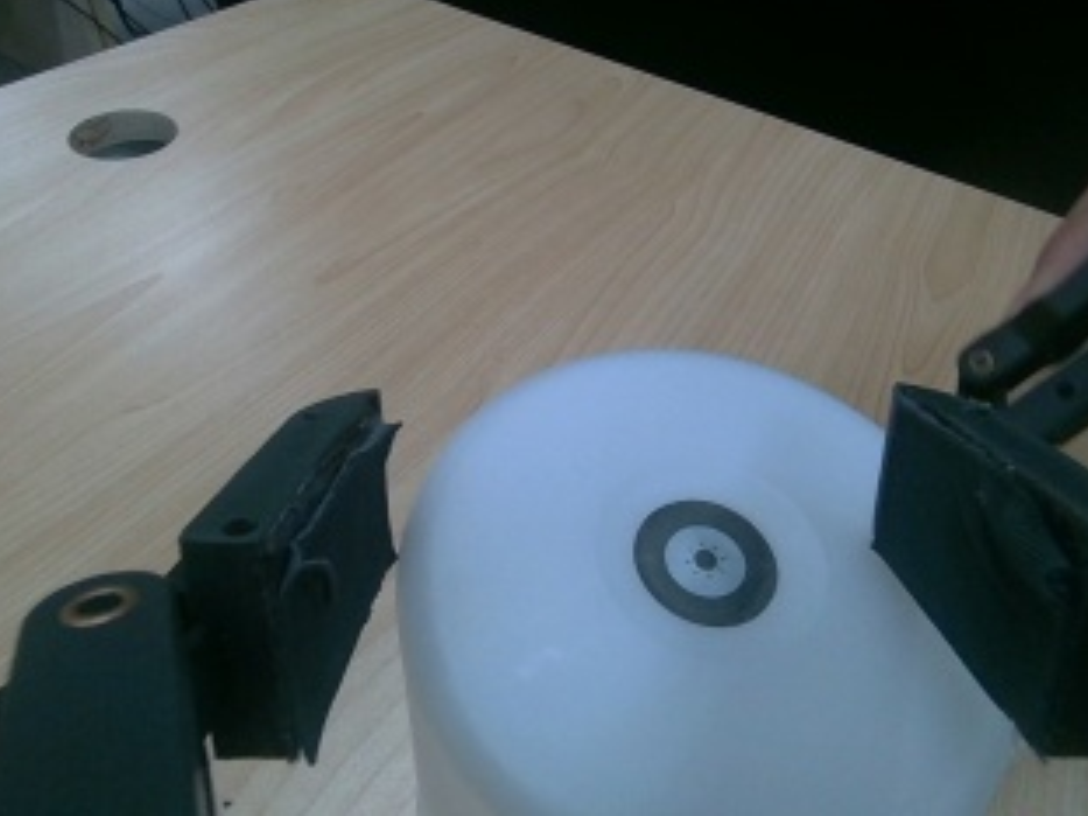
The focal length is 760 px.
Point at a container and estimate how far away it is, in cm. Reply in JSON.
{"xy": [704, 607], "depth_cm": 8.8}
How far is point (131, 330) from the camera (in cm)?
28.1
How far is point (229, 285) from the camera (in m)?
0.30
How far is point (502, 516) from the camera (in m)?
0.09
